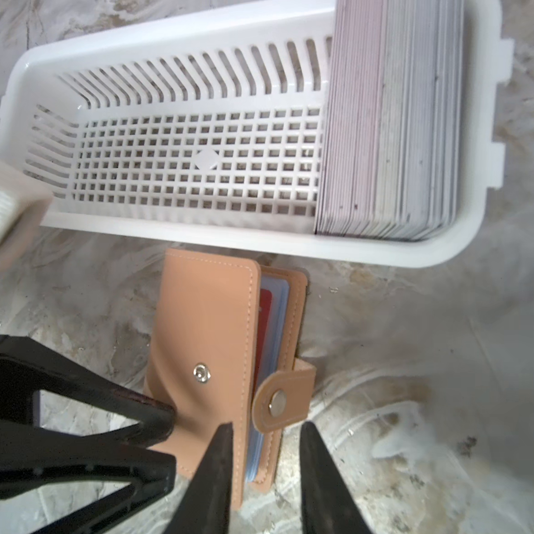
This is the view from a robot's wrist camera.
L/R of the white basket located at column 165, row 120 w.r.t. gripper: left
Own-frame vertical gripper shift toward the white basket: up
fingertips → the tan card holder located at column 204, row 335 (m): 0.059
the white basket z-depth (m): 0.201
